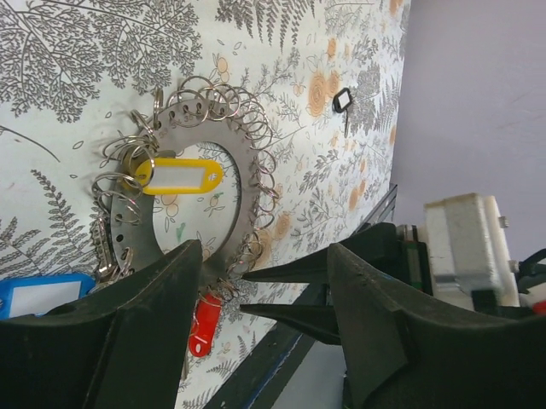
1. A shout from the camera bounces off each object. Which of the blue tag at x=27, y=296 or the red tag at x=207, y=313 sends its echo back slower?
the red tag
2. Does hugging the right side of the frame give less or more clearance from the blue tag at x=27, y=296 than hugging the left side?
more
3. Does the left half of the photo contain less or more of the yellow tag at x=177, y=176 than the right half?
more
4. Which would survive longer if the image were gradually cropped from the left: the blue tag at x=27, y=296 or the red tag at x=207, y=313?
the red tag
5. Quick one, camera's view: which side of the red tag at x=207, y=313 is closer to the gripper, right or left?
right
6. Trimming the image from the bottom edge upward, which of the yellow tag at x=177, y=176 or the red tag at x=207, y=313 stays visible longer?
the yellow tag
